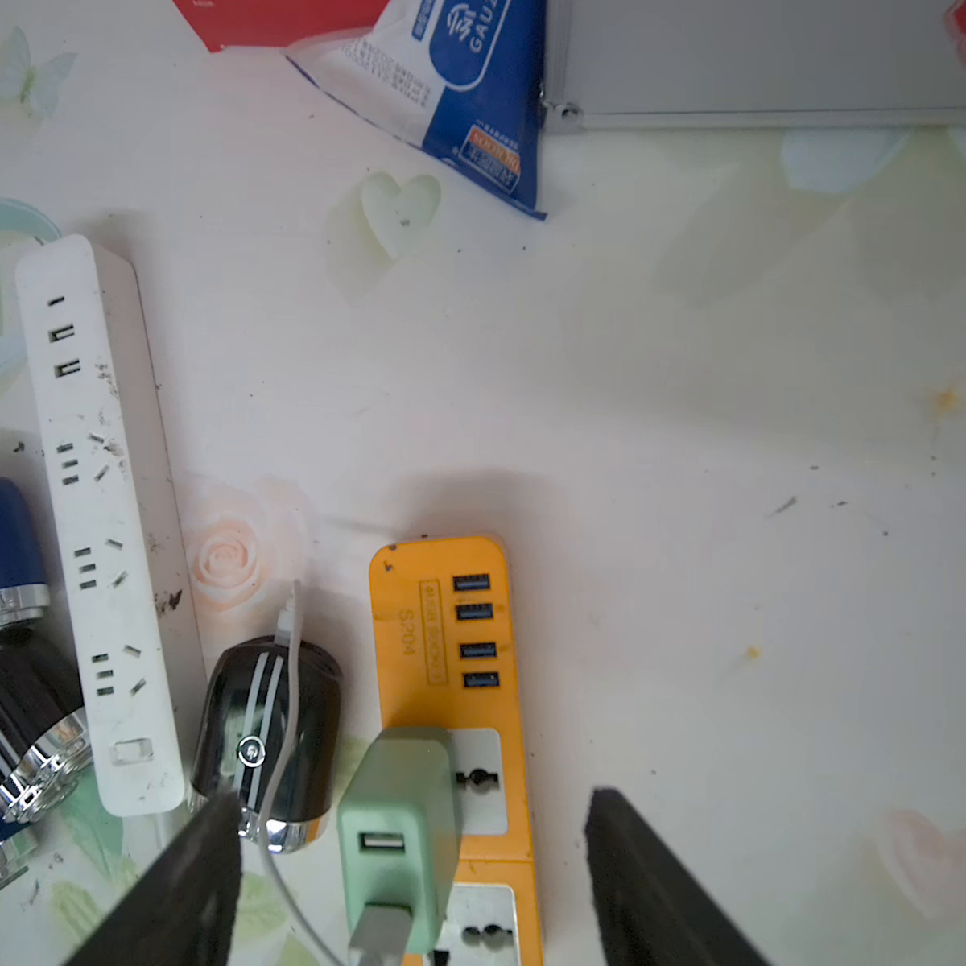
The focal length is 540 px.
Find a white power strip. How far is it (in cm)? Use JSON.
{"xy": [99, 519], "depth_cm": 22.7}
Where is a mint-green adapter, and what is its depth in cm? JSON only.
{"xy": [400, 802], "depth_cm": 14.7}
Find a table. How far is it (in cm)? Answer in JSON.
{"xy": [743, 419], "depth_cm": 20.1}
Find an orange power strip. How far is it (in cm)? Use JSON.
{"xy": [432, 636], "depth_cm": 19.4}
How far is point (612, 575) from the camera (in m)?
0.211
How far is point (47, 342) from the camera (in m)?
0.233
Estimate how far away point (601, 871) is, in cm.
8.7
